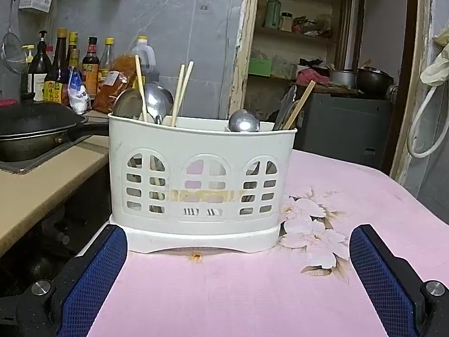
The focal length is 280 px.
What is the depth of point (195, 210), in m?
0.254
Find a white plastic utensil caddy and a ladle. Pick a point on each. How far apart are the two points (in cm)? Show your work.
White plastic utensil caddy: pixel (200, 179), depth ≈ 24.7 cm
Ladle: pixel (244, 120), depth ≈ 31.2 cm
Offset across the image ≈ 7.1 cm
Depth offset = 31.2 - 24.7 = 6.5 cm
Total distance = √(offset across the image² + depth offset²) = √(7.1² + 6.5²) = 9.6 cm
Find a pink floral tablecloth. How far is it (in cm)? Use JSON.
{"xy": [243, 322], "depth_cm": 18.6}
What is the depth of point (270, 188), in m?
0.276
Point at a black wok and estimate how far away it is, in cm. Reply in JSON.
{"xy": [26, 128], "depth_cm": 45.8}
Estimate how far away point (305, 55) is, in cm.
217.1
